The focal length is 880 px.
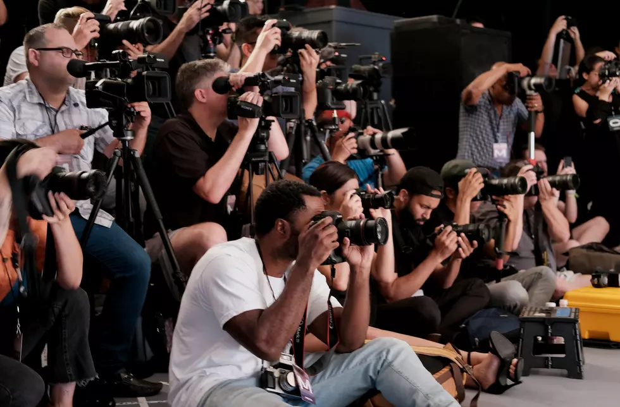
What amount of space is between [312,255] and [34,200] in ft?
2.28

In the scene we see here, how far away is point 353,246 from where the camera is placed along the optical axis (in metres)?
2.46

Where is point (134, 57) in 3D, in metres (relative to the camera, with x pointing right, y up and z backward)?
(-0.64, 0.53, -3.19)

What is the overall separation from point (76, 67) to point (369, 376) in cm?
141

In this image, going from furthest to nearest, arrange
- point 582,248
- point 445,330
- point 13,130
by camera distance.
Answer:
point 582,248 → point 445,330 → point 13,130

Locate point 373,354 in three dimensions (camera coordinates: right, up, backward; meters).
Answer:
(0.18, -0.43, -2.51)

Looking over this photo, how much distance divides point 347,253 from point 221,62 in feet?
4.55

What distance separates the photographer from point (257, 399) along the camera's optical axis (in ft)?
7.02

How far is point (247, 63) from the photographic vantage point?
361cm

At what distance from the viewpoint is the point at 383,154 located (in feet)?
13.9

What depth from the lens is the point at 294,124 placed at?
399 cm

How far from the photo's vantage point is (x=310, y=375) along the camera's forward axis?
2.54m

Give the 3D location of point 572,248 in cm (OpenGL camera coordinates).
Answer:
(143, -24, -477)

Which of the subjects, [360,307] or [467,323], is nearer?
[360,307]

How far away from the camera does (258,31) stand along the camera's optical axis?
393 cm

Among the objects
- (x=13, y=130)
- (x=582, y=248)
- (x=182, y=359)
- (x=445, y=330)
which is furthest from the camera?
(x=582, y=248)

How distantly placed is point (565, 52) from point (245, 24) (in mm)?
2495

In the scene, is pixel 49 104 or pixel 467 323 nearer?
pixel 49 104

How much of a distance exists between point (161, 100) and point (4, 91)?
0.52 meters

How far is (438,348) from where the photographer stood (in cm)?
288

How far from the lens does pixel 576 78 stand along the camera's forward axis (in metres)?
5.41

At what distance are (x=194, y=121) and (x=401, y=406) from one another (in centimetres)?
150

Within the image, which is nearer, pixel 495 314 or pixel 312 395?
pixel 312 395
